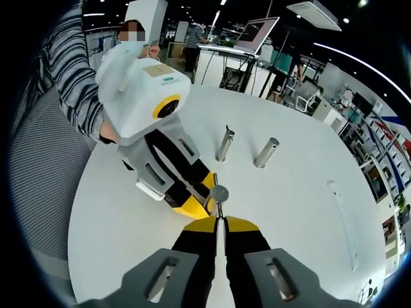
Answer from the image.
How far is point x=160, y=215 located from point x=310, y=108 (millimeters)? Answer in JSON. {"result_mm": 3783}
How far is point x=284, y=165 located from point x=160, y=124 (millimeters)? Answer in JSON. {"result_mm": 269}
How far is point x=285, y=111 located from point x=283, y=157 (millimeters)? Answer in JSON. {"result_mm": 345}
